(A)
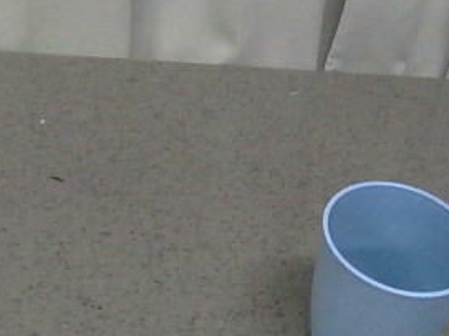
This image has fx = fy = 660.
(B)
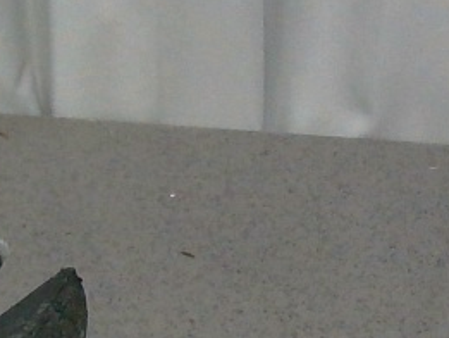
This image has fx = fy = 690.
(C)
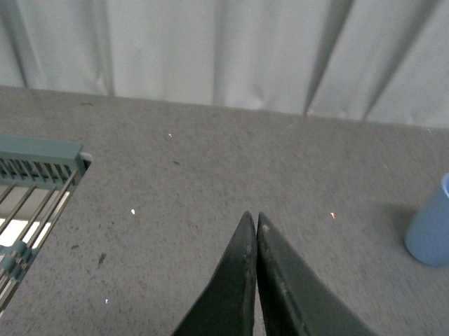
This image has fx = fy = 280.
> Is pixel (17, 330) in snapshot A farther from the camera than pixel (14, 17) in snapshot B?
no
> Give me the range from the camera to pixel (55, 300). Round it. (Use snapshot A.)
around 42 centimeters
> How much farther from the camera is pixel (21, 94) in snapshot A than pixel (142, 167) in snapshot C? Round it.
15 centimeters
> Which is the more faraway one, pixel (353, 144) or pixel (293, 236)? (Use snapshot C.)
pixel (353, 144)
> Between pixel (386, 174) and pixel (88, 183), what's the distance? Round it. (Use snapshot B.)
around 26 centimeters
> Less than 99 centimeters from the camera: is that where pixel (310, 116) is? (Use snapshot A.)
yes
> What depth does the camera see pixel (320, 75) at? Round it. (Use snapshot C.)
around 52 centimeters
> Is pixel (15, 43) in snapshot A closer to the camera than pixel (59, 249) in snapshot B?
no
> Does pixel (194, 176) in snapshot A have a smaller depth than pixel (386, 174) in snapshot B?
yes
